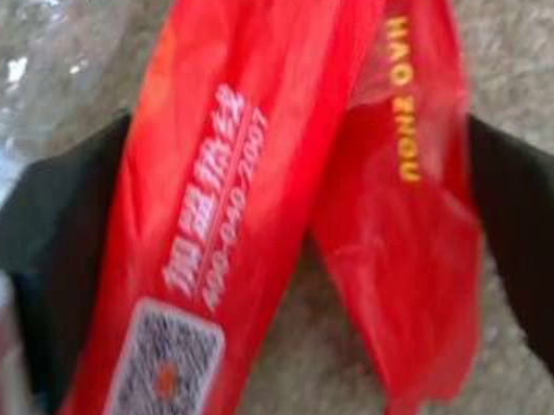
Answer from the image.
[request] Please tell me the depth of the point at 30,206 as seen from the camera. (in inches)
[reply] 3.5 in
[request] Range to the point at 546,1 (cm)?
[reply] 11.9 cm
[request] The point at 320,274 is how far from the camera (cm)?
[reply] 12.5 cm
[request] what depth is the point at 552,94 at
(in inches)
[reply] 4.7 in
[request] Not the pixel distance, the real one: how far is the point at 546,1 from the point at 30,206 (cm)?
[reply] 11.9 cm
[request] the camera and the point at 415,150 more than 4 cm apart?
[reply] yes
